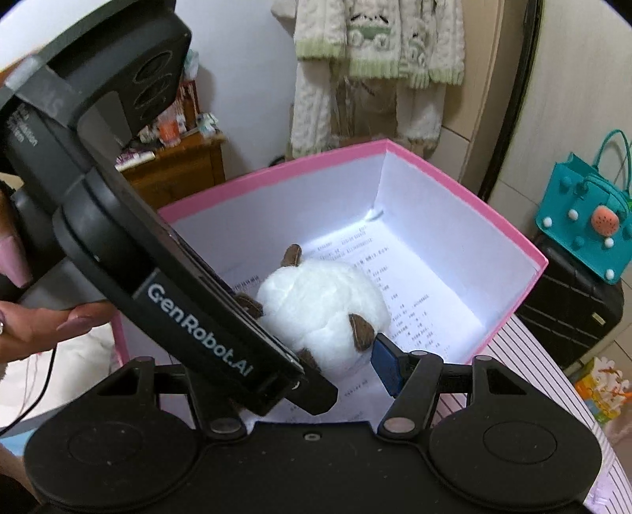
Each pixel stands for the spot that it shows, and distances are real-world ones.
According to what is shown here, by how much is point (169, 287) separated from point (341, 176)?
0.245 m

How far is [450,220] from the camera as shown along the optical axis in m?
0.252

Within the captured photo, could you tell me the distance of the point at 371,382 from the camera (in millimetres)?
224

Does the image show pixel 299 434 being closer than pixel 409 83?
Yes

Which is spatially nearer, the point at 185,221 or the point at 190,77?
the point at 185,221

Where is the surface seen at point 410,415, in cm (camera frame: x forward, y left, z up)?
(6.3, -2.4, -3.5)

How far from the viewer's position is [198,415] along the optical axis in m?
0.063

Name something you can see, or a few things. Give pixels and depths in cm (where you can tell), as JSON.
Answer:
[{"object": "pink box", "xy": [464, 193], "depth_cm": 22.7}, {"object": "teal bag", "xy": [585, 225]}, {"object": "plush toy", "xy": [324, 305], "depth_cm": 13.9}, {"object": "striped cloth", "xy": [545, 368], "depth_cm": 22.6}]

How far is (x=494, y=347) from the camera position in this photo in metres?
0.246

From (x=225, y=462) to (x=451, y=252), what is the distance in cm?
27.3

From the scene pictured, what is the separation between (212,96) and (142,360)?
128.6 cm

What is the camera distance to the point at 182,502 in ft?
0.121

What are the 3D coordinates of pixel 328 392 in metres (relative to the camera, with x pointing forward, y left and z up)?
(0.121, -0.007, -0.052)

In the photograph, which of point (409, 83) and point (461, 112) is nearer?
point (409, 83)

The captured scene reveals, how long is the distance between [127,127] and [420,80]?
2.974ft

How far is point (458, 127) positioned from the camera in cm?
88.1

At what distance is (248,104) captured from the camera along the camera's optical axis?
114.9 centimetres

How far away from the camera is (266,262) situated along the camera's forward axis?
29.9 centimetres
